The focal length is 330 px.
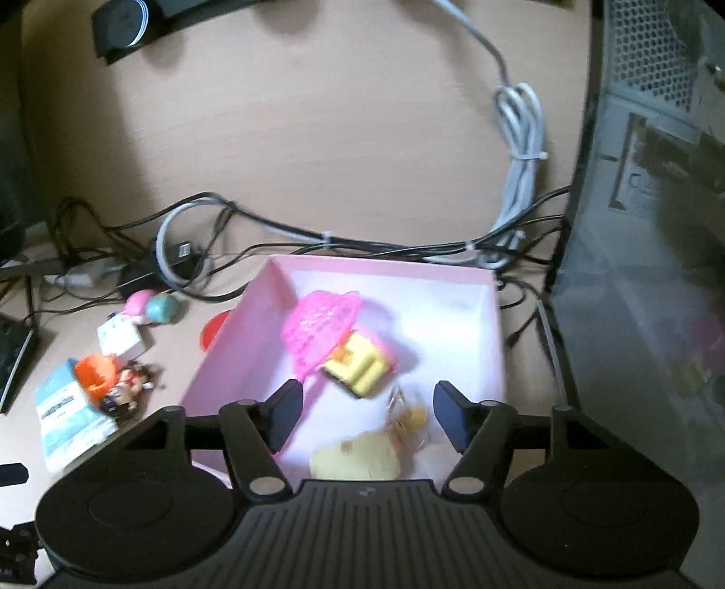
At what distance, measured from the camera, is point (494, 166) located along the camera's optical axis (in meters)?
0.281

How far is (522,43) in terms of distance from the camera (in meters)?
0.194

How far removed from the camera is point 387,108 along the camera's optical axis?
26.6 cm

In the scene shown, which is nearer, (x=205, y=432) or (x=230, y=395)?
(x=205, y=432)

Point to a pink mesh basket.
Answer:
(320, 328)

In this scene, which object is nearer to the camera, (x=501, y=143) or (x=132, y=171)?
(x=501, y=143)

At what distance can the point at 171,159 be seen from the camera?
1.065 feet

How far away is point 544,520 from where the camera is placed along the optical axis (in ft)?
0.142

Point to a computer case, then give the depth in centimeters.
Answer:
[644, 253], 15.0 centimeters

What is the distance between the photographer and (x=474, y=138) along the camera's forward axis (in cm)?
26.9

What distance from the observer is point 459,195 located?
1.009 ft

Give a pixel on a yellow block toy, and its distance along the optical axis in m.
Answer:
(358, 364), 0.224 m

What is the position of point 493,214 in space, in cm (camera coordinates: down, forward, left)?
(-9.0, 31.3, -12.9)

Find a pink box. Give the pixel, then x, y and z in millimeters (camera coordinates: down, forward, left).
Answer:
[376,267], at (-29, 268, -11)

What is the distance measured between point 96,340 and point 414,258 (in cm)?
37.9

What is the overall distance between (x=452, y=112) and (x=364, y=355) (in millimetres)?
220

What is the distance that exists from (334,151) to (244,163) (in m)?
0.099

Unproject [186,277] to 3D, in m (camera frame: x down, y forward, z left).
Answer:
(-0.032, 0.368, 0.212)

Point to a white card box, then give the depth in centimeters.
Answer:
(120, 340), 28.5 centimeters

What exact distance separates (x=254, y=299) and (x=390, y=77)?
22.3cm

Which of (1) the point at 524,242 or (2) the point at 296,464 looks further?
(1) the point at 524,242

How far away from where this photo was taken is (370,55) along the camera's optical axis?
234 millimetres
